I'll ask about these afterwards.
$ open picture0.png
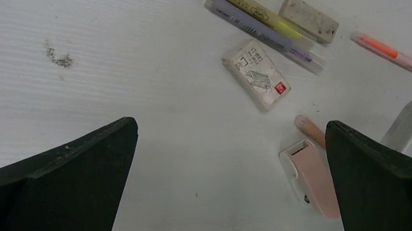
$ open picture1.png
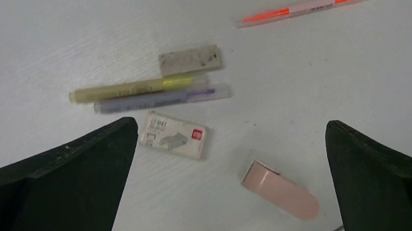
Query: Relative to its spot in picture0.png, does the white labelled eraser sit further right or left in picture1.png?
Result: Left.
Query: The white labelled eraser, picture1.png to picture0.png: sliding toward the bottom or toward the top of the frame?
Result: Toward the top.
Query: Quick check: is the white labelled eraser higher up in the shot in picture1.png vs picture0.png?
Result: No.
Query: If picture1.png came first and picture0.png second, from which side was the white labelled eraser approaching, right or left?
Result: Left.
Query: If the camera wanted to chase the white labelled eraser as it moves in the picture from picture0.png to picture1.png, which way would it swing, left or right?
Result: Left.
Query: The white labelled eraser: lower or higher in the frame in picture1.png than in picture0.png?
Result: Lower.
